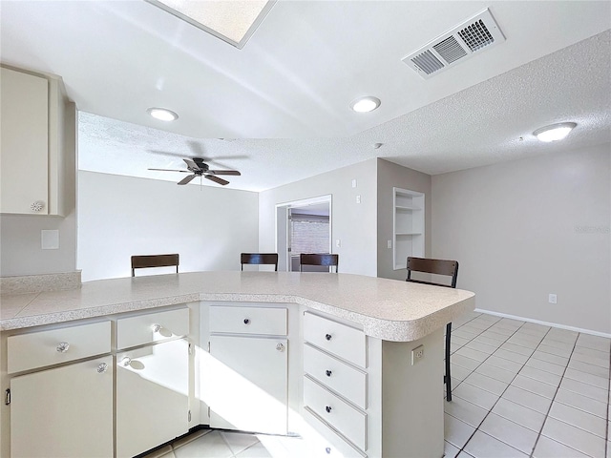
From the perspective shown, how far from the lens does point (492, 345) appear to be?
2939 millimetres

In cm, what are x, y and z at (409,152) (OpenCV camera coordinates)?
(142, -105, 346)

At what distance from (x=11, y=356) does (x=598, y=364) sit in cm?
440

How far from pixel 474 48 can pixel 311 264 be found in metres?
2.00

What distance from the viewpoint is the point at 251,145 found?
3.20 metres

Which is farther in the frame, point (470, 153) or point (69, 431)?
point (470, 153)

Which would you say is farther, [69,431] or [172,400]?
[172,400]

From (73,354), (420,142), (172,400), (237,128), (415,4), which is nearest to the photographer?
(415,4)

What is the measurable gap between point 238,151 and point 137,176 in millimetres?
2692

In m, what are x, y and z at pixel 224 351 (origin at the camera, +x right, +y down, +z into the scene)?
(-0.49, 0.75, 1.55)

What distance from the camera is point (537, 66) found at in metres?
1.73

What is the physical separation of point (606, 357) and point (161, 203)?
6874mm

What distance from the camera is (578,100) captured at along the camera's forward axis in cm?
215

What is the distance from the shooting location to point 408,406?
46.5 inches

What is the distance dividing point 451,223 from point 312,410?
4.21 meters

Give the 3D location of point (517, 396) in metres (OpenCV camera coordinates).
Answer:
(1.69, 1.33, 2.02)

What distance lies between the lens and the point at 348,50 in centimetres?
118

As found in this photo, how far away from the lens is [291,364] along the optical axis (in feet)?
5.00

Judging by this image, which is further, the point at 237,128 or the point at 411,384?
the point at 237,128

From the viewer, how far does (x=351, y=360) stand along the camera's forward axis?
117 centimetres

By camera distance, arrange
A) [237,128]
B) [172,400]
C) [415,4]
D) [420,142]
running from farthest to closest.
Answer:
1. [420,142]
2. [237,128]
3. [172,400]
4. [415,4]

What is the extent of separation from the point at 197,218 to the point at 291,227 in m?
2.16

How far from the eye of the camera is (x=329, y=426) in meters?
1.29
